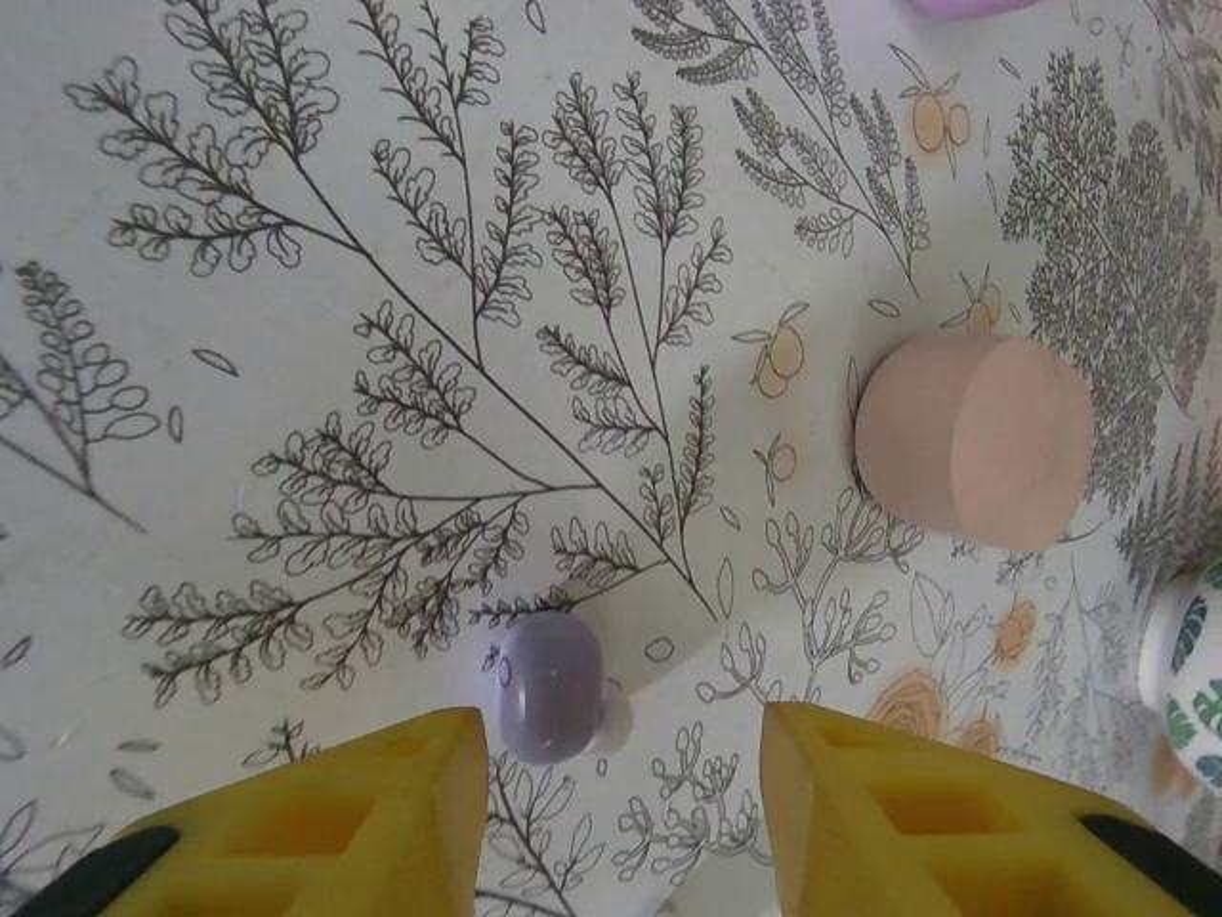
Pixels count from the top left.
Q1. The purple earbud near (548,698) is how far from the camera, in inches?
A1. 4.2 in

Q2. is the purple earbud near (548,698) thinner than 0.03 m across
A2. yep

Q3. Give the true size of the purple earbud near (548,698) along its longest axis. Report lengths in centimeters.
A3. 2.3 cm

